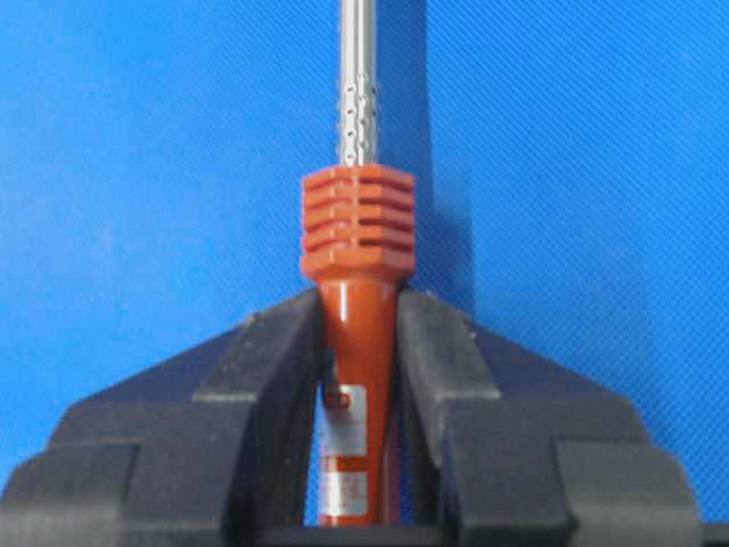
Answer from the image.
- What's the range from the camera to the silver shaft? Answer in cm. Digits only.
= 15.4
